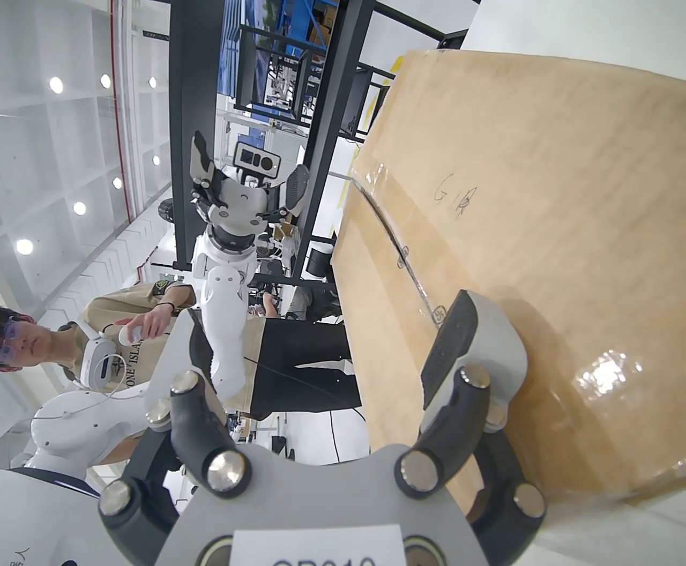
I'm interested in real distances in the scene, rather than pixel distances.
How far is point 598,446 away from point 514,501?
0.089 ft

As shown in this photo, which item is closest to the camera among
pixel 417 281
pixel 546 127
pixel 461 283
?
pixel 546 127

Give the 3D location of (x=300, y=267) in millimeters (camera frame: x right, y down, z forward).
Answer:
(-102, -48, 749)

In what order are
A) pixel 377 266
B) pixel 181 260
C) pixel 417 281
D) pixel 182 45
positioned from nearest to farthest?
pixel 417 281 → pixel 377 266 → pixel 182 45 → pixel 181 260

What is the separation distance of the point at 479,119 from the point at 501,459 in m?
0.141

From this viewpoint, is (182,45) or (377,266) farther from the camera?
(182,45)

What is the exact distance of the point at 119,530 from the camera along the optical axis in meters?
0.054

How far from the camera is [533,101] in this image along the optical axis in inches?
3.65

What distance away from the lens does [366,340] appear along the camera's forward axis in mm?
222

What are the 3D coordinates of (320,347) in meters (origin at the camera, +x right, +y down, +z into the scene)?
(-0.046, 0.191, 0.798)

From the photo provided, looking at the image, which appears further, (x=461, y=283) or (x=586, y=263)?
(x=461, y=283)

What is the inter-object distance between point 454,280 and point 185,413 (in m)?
0.117

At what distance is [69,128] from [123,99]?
87.5 centimetres

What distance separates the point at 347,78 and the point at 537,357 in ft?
2.142

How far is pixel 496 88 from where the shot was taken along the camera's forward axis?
0.367ft

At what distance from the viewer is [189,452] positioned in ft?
0.202

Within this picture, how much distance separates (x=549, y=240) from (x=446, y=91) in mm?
122

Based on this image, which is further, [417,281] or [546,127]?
[417,281]

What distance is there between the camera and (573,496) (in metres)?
0.071

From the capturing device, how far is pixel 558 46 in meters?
0.232

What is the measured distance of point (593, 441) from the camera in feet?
0.210

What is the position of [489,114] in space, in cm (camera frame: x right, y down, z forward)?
(7.2, -8.0, 11.5)

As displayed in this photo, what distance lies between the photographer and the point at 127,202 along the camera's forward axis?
3983mm
